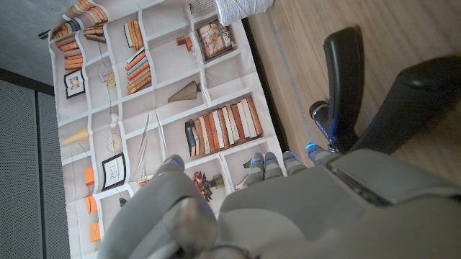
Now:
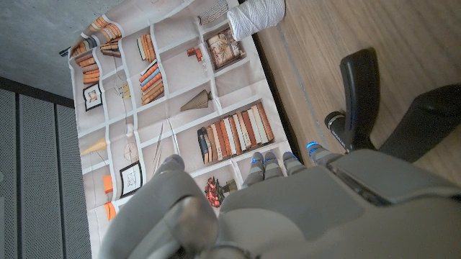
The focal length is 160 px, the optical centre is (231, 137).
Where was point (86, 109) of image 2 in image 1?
[67, 97]
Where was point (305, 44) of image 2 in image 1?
[293, 30]
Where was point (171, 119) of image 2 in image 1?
[158, 110]
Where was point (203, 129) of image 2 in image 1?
[191, 122]
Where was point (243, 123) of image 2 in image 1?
[232, 116]
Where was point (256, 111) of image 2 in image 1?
[245, 105]
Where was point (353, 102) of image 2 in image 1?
[336, 86]
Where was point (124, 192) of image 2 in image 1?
[107, 185]
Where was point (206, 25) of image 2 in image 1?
[197, 14]
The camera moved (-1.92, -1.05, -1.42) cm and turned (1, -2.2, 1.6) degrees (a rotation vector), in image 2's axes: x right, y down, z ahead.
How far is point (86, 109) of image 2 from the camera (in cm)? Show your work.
Match in image 1: (67, 97)
Lens distortion: small
With the camera's turn undone = (67, 97) rotated by (-1, 2.2, -1.6) degrees = (79, 106)
Disparity in x = 79 − 86 = -7 px, too small to triangulate
Depth by eye ≈ 72.2 cm
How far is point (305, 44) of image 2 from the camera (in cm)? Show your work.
Match in image 1: (293, 30)
Lens distortion: small, but non-square pixels can throw off triangulation
Depth by eye ≈ 25.4 cm
